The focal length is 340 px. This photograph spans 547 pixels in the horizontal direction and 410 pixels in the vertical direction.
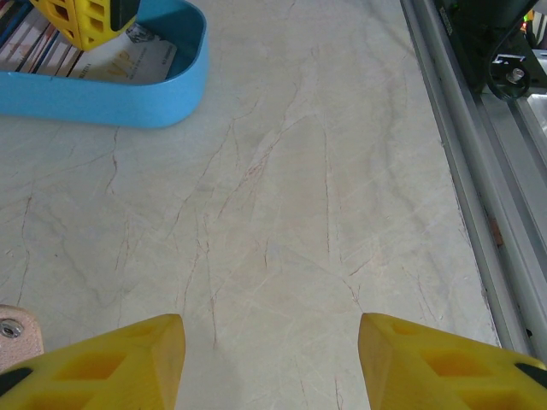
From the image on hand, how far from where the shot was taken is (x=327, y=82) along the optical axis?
0.927ft

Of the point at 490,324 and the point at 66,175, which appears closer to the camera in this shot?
the point at 490,324

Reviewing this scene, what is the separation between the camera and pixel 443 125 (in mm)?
269

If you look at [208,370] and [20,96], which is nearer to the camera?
[208,370]

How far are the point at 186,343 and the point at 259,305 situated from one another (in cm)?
4.2

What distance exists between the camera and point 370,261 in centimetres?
20.4

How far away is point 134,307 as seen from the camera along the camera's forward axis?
7.03 inches

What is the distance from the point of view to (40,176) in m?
0.214

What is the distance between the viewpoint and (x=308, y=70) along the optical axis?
0.946 feet

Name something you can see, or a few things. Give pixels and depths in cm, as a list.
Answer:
- bare marble table [291, 205]: 21.9 cm
- card holder [15, 329]: 14.6 cm

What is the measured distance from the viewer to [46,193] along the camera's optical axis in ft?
0.683

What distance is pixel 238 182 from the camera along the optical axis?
224 mm

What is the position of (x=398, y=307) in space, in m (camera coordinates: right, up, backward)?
(0.074, -0.058, -0.191)

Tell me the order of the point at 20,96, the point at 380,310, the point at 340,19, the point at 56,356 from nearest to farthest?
the point at 56,356
the point at 380,310
the point at 20,96
the point at 340,19

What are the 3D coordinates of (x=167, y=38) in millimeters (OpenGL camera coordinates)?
(-82, 137, -271)

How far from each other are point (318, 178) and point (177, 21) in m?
0.169

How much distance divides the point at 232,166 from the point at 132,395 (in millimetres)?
180

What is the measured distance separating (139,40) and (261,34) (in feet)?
0.362
